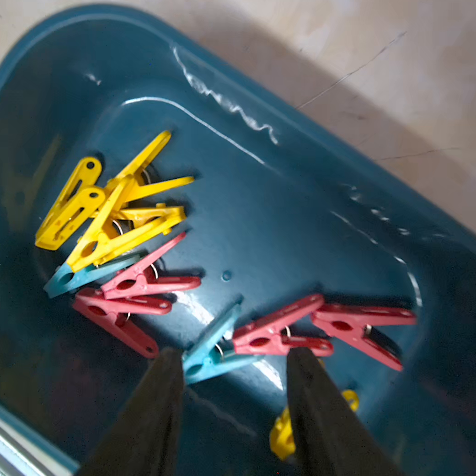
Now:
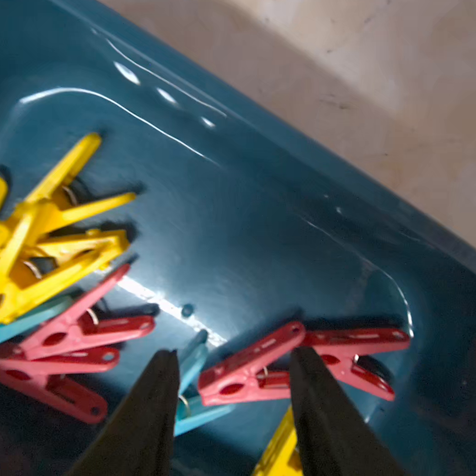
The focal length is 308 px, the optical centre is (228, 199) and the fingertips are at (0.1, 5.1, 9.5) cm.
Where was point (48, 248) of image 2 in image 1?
[128, 213]
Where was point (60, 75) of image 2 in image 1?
[147, 88]
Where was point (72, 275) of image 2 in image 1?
[145, 232]
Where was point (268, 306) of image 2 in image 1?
[293, 278]
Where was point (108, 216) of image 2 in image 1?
[171, 194]
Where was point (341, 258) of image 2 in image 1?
[359, 243]
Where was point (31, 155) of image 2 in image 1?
[120, 146]
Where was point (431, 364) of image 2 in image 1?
[436, 341]
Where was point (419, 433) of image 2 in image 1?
[428, 410]
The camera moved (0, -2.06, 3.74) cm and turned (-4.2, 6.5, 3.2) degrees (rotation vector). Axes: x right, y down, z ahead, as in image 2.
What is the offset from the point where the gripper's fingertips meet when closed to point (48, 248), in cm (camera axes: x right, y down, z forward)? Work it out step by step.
Same point in image 1: (128, 213)
Lens distortion: small
With the camera's turn undone = (128, 213) rotated by (4.2, -6.5, -3.2) degrees = (88, 197)
Disparity in y = 197 − 248 = -51 px
Pixels from centre = 197 − 199 = -2 px
Depth = (focal length × move down − pixels from centre × move ahead) / disparity = (308 × (-2.06) − (-2) × 3.74) / (-51) = (-634.48 − (-7.48)) / (-51) = -627 / (-51) = 12.3 cm
Right of the camera ≈ -7.2 cm
Down from the camera ≈ 1.8 cm
Offset = (right, down, depth) − fingertips = (-7.2, 1.8, 12.3) − (0.1, 5.1, 9.5) = (-7.3, -3.3, 2.8) cm
If I closed now, would that point be between the fingertips? no
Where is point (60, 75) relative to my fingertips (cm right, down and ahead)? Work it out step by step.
Same point in image 1: (147, 88)
Lens distortion: small
With the camera's turn undone = (147, 88) rotated by (4.2, -6.5, -3.2) degrees = (98, 63)
Disparity in x = 98 − 60 = 38 px
Pixels from centre = 98 − 228 = -130 px
Depth = (focal length × move right − pixels from centre × move ahead) / disparity = (308 × 0 − (-130) × 3.74) / 38 = (0 − (-486.2)) / 38 = 486.2 / 38 = 12.8 cm
Right of the camera ≈ -7.0 cm
Down from the camera ≈ -4.8 cm
Offset = (right, down, depth) − fingertips = (-7.0, -4.8, 12.8) − (0.1, 5.1, 9.5) = (-7.1, -9.9, 3.3) cm
If I closed now, would that point be between the fingertips? no
